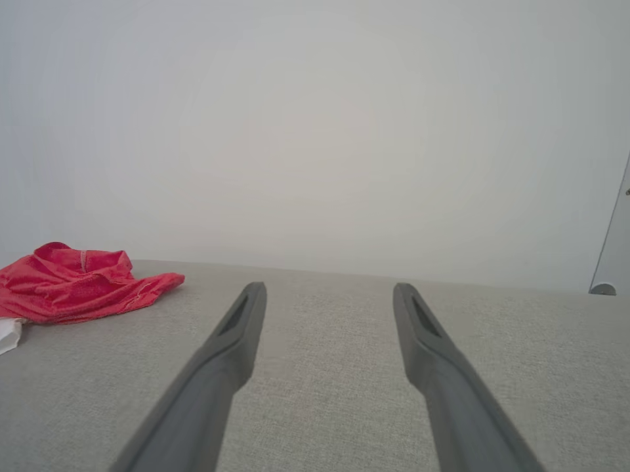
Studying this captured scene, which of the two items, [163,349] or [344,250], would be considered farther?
[344,250]

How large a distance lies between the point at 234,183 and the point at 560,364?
58.9cm

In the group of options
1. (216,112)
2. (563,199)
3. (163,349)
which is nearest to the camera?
(163,349)

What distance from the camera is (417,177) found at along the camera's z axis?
562 millimetres

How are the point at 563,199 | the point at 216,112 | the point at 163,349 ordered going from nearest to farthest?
the point at 163,349 → the point at 563,199 → the point at 216,112

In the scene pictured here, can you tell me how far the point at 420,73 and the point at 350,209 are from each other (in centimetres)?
25.3

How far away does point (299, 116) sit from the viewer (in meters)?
0.58

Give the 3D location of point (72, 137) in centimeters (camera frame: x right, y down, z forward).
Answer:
(-55.8, -22.6, 75.7)

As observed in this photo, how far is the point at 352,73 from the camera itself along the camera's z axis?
1.736 ft

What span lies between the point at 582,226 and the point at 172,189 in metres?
0.78

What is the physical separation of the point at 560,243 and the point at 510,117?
22.8cm

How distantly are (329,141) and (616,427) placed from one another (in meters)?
0.51

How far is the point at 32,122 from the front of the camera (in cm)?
78.0

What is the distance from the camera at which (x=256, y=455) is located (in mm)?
223

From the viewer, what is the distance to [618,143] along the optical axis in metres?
0.45

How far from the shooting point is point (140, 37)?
616 millimetres

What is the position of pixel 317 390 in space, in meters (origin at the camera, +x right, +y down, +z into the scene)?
(0.002, 0.126, 0.267)

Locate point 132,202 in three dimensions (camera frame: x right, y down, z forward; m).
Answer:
(-0.425, -0.077, 0.774)

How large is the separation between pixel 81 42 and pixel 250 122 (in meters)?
0.40

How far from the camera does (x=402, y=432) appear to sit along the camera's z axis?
227 mm

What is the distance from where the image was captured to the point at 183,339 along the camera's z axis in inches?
13.57

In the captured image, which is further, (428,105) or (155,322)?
(428,105)
